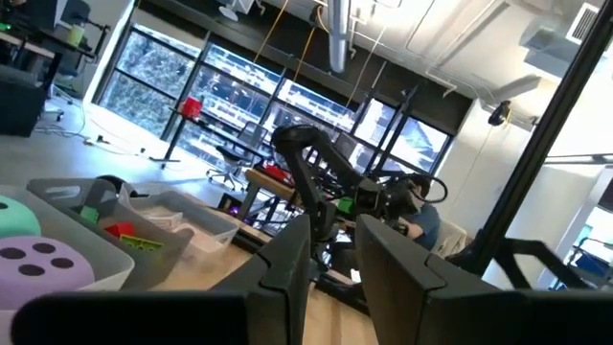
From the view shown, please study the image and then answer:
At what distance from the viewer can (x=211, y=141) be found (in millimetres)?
4810

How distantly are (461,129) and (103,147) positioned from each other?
15.428 ft

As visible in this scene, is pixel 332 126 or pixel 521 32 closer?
pixel 521 32

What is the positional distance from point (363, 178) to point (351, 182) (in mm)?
28

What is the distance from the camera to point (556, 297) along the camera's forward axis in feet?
0.115

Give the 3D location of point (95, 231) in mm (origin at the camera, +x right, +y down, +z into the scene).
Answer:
(-248, 65, 358)

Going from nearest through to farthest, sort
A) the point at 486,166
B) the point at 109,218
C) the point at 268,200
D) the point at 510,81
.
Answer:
the point at 109,218
the point at 268,200
the point at 510,81
the point at 486,166

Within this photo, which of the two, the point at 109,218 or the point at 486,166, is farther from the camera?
the point at 486,166

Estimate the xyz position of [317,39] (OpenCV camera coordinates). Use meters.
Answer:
(0.138, -2.076, 4.740)

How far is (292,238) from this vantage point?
0.085m

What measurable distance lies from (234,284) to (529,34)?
347.0 cm

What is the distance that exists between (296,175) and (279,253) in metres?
0.700

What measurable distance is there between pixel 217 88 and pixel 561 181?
4.844m

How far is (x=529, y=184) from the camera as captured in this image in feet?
2.162

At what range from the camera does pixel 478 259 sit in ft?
2.226

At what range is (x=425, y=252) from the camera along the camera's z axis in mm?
75

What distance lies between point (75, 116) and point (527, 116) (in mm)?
6202

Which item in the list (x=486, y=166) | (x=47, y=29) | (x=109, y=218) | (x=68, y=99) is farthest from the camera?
(x=68, y=99)

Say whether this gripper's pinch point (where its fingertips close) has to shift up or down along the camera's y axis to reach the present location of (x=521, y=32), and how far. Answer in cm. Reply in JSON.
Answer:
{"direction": "up", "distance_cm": 141.6}

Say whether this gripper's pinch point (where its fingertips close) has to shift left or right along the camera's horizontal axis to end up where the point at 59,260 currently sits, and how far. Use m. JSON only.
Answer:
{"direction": "left", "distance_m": 0.238}

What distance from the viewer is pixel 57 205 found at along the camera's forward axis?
0.429 meters

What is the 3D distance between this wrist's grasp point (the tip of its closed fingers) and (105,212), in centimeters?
53.7

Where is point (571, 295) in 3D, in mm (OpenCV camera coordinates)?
(30, 14, 35)

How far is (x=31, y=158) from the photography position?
263.1 cm

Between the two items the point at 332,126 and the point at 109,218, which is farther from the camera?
the point at 332,126

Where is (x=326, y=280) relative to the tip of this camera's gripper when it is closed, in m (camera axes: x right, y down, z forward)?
(0.031, 0.228, 0.622)

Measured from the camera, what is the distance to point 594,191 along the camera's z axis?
3302 mm
